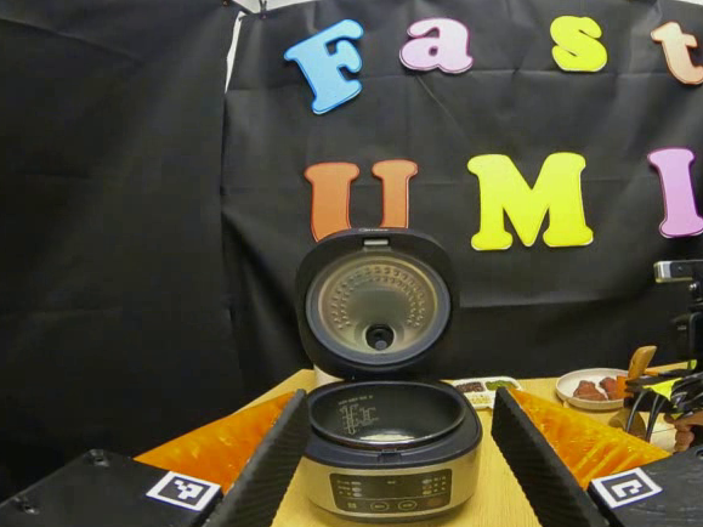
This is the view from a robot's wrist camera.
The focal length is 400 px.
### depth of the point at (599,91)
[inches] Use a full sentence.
The point at (599,91) appears at a camera distance of 34.3 inches.

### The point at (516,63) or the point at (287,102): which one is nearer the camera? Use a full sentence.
In the comparison between the point at (516,63) and the point at (287,102), the closer to the camera is the point at (516,63).

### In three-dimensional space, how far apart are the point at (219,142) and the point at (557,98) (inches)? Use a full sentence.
In the real scene, the point at (219,142) and the point at (557,98) are separated by 40.6 inches, point to point.

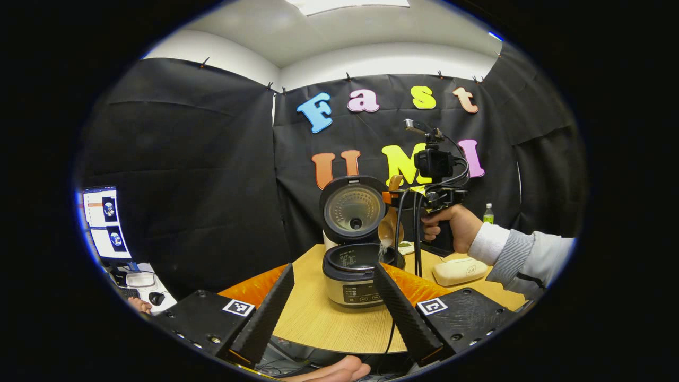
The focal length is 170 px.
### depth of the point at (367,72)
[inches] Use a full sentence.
The point at (367,72) appears at a camera distance of 41.0 inches.

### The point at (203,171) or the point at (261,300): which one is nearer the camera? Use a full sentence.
In the comparison between the point at (203,171) and the point at (261,300), the closer to the camera is the point at (261,300).

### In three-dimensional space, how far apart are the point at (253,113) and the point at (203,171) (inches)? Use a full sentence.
In the real scene, the point at (253,113) and the point at (203,171) are separated by 22.2 inches, point to point.

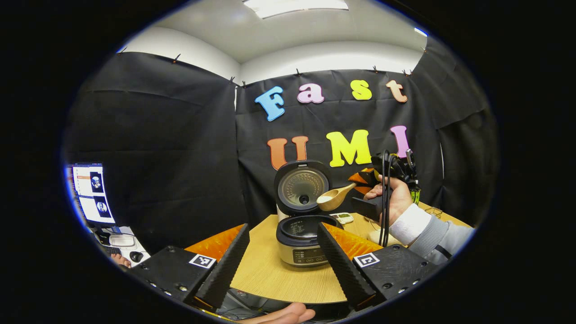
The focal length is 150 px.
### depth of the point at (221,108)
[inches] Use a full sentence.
The point at (221,108) appears at a camera distance of 39.7 inches.

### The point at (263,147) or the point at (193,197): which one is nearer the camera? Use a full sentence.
In the comparison between the point at (263,147) and the point at (193,197), the closer to the camera is the point at (193,197).

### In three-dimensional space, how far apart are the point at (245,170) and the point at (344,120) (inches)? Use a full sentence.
In the real scene, the point at (245,170) and the point at (344,120) are separated by 36.4 inches, point to point.

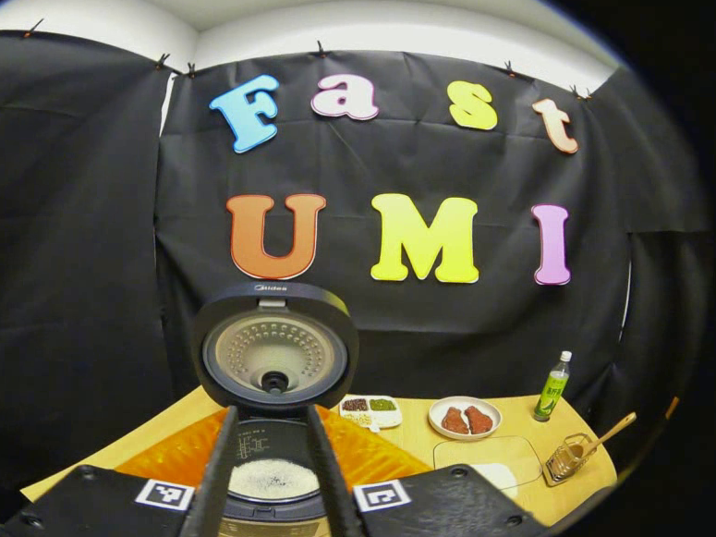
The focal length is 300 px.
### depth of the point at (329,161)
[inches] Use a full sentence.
The point at (329,161) appears at a camera distance of 35.2 inches.

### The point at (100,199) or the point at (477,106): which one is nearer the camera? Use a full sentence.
In the comparison between the point at (100,199) and the point at (477,106), the closer to the camera is the point at (100,199).

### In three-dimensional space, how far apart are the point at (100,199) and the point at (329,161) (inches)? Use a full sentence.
In the real scene, the point at (100,199) and the point at (329,161) are separated by 29.1 inches, point to point.

